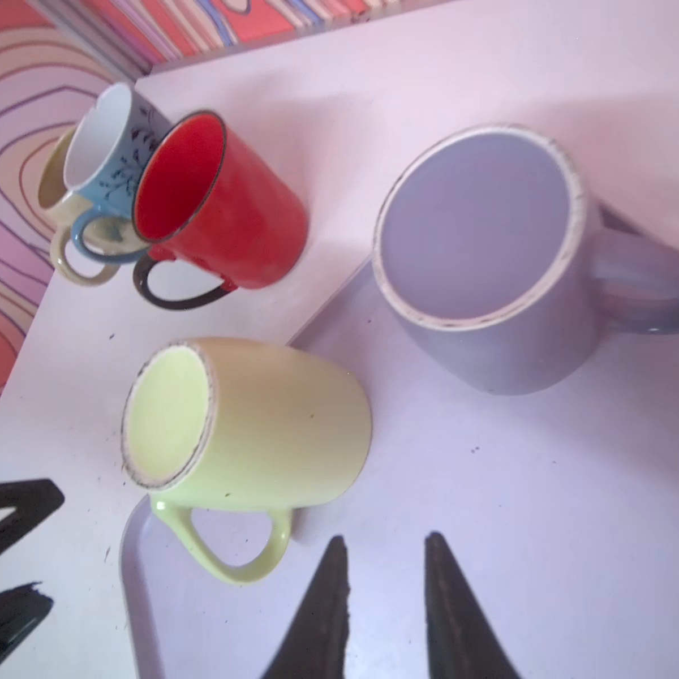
Input: Which statement about distance from the camera is false: the red mug at 218,215 is nearer or the cream mug at 108,234 is nearer? Answer in JSON.
Output: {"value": "the cream mug is nearer"}
Input: First claim: the red mug at 218,215 is nearer the camera than the cream mug at 108,234. Second claim: the cream mug at 108,234 is nearer the camera than the red mug at 218,215. Which is false, the first claim or the second claim? Answer in JSON.
Output: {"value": "the second claim"}
Input: If you tore the picture into two strips with a vertical tear separating the cream mug at 108,234 from the red mug at 218,215, which strip would the cream mug at 108,234 be on, the left or right strip? Answer in JSON.
Output: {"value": "left"}
Input: Which direction, right or left as seen by the camera, moves the cream mug at 108,234 horizontally farther from the red mug at 218,215? Answer in JSON.
Output: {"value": "left"}
